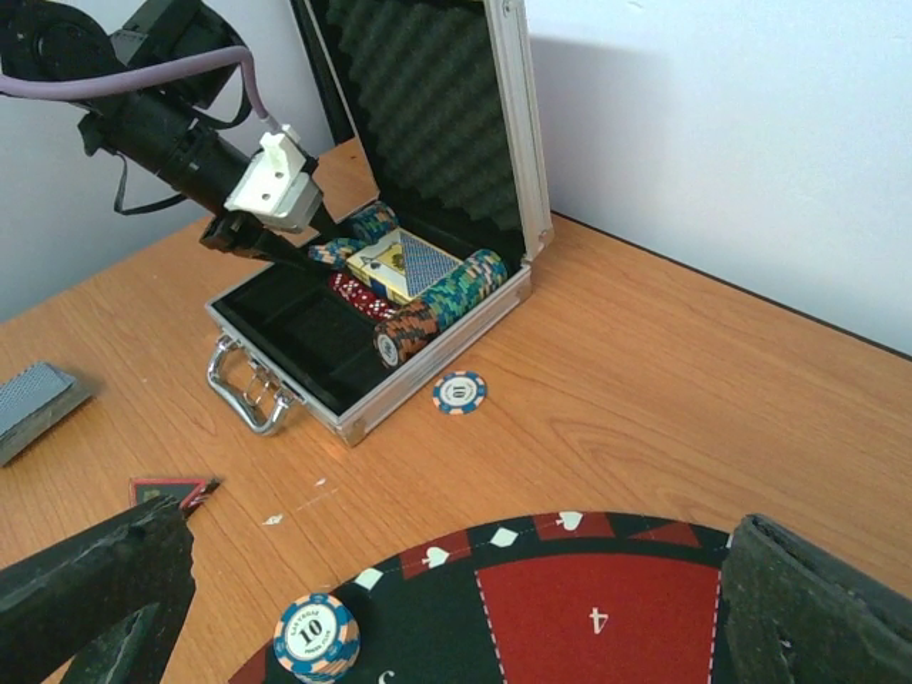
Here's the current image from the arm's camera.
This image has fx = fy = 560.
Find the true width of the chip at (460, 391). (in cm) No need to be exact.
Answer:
4 cm
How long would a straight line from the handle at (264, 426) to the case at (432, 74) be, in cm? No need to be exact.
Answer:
28 cm
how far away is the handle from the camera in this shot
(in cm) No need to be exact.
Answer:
41 cm
